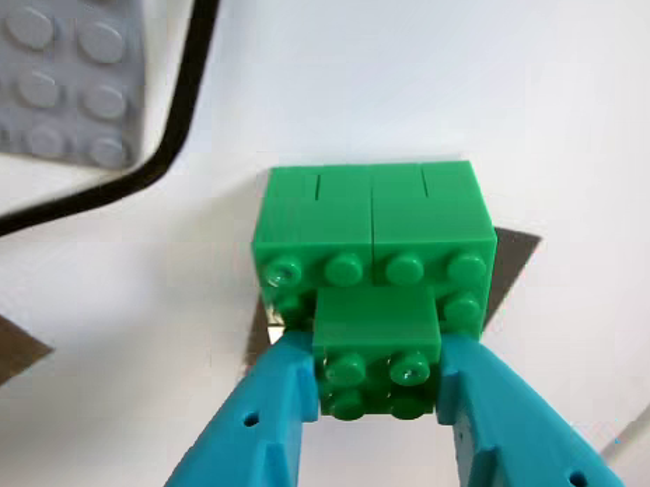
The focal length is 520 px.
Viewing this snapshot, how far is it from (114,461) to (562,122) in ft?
0.43

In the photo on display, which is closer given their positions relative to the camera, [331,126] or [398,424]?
[331,126]

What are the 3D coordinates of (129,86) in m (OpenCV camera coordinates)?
(-0.026, -0.021, 0.071)

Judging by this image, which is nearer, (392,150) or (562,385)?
(392,150)

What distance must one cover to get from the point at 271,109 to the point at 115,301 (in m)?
0.05

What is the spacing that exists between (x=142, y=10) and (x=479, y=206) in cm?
5.1

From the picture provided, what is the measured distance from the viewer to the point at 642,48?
7.7 centimetres

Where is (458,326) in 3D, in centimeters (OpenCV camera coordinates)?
(2.1, 1.3, 8.0)

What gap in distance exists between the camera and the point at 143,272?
9.5 cm

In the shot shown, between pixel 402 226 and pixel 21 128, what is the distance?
0.177ft

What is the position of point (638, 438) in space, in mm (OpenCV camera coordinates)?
(93, 58, 156)

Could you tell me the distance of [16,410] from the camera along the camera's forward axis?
118 mm

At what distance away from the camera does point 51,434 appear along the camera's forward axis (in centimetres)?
12.6

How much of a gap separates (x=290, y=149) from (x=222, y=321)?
0.137ft

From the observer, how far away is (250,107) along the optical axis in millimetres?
77

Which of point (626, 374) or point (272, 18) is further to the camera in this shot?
point (626, 374)

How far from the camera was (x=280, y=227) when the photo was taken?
0.241 ft

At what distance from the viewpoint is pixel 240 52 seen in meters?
0.07

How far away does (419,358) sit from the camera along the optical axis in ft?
0.23

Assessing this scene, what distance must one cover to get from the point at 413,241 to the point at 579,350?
0.08 meters

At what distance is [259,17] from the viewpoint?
0.07 m
